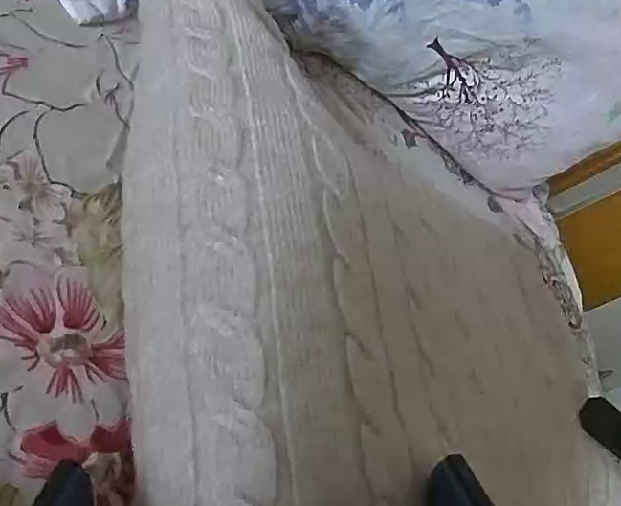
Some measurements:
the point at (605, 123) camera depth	39.9 cm
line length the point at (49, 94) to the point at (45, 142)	1.9 cm
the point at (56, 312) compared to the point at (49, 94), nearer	The point at (56, 312)
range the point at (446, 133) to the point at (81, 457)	33.6 cm
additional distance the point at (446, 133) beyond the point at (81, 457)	27.4 cm
